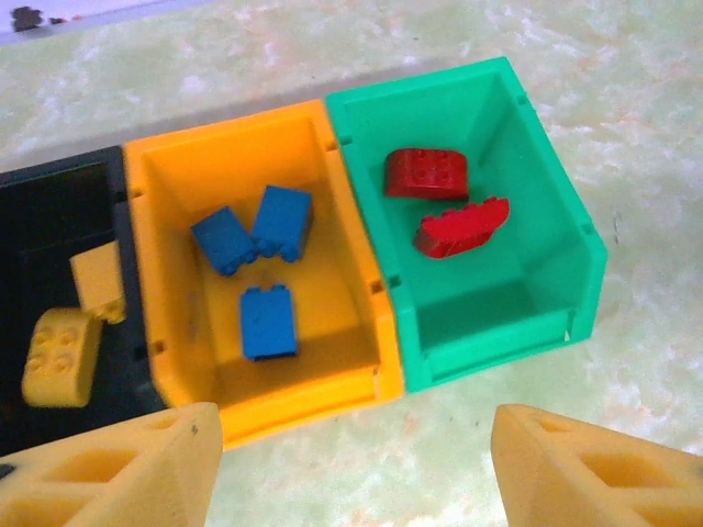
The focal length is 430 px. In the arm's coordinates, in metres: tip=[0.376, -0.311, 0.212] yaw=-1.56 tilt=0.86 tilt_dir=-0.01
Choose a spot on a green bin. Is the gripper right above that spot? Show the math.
Green bin: pixel (549, 253)
Where the gripper would land: (348, 412)
Offset right in the picture: about 0.124 m
Offset up in the picture: about 0.096 m
Picture right, in the arm's axes = (cos(yaw), sin(yaw)) = (cos(-1.56), sin(-1.56)) = (0.011, -1.000)
Picture up, in the arm's axes = (-sin(yaw), cos(yaw)) = (1.000, 0.011)
Move = offset right * picture right + offset up * picture up = 0.124 * (0.011, -1.000) + 0.096 * (1.000, 0.011) = (0.097, -0.123) m
New position = tip + move = (0.376, -0.311) + (0.097, -0.123) = (0.473, -0.434) m
Length of the move = sqrt(0.097^2 + (-0.123)^2) = 0.157 m
Lined up (within 0.02 m)? 0.157 >= 0.02, so no
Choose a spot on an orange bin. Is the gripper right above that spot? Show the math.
Orange bin: pixel (181, 176)
Where the gripper would land: (348, 412)
Offset right in the picture: about -0.109 m
Offset up in the picture: about 0.141 m
Picture right, in the arm's axes = (cos(yaw), sin(yaw)) = (cos(-1.56), sin(-1.56)) = (0.011, -1.000)
Picture up, in the arm's axes = (-sin(yaw), cos(yaw)) = (1.000, 0.011)
Move = offset right * picture right + offset up * picture up = -0.109 * (0.011, -1.000) + 0.141 * (1.000, 0.011) = (0.140, 0.111) m
New position = tip + move = (0.376, -0.311) + (0.140, 0.111) = (0.516, -0.200) m
Length of the move = sqrt(0.140^2 + 0.111^2) = 0.179 m
Lined up (within 0.02 m)? 0.179 >= 0.02, so no
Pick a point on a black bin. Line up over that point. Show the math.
Black bin: pixel (44, 220)
Where the gripper would land: (348, 412)
Offset right in the picture: about -0.202 m
Offset up in the picture: about 0.115 m
Picture right, in the arm's axes = (cos(yaw), sin(yaw)) = (cos(-1.56), sin(-1.56)) = (0.011, -1.000)
Picture up, in the arm's axes = (-sin(yaw), cos(yaw)) = (1.000, 0.011)
Move = offset right * picture right + offset up * picture up = -0.202 * (0.011, -1.000) + 0.115 * (1.000, 0.011) = (0.113, 0.203) m
New position = tip + move = (0.376, -0.311) + (0.113, 0.203) = (0.489, -0.108) m
Length of the move = sqrt(0.113^2 + 0.203^2) = 0.232 m
Lined up already (within 0.02 m)? 0.232 >= 0.02, so no
